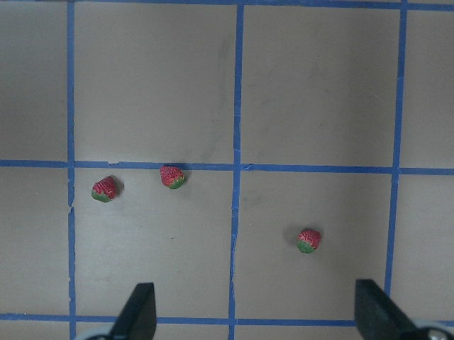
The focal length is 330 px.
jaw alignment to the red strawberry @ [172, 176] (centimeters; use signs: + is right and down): [-9.2, -1.8]
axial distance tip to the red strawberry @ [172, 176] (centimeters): 30.1
